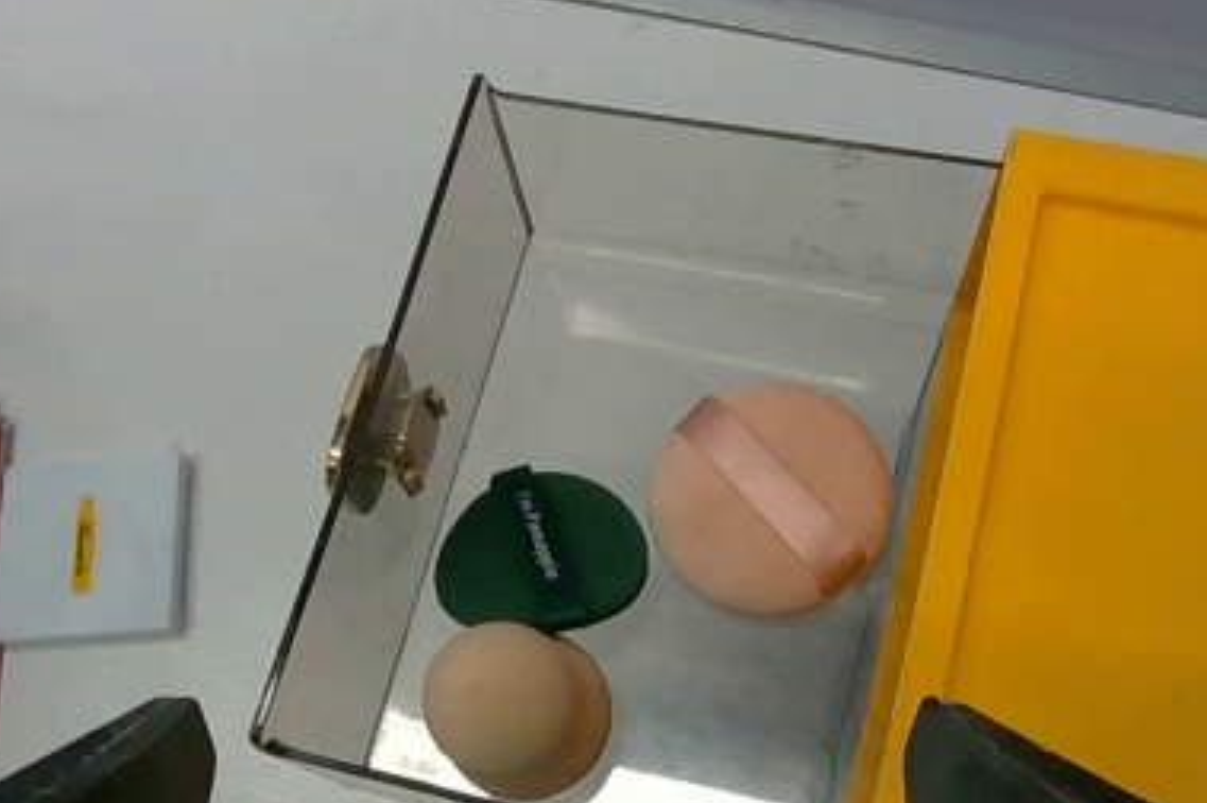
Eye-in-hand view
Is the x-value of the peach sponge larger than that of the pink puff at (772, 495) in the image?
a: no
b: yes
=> a: no
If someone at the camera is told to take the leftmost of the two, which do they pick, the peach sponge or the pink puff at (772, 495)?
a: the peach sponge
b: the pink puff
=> a: the peach sponge
